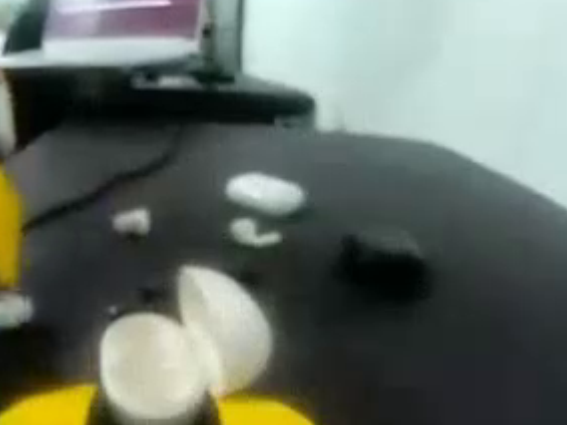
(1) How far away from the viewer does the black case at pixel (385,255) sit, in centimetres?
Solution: 25.0
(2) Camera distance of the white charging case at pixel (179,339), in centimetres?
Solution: 12.2
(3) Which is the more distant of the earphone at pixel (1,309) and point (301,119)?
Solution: point (301,119)
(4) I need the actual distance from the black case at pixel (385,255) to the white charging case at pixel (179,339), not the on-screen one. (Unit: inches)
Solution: 6.2
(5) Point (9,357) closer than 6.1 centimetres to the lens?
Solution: no
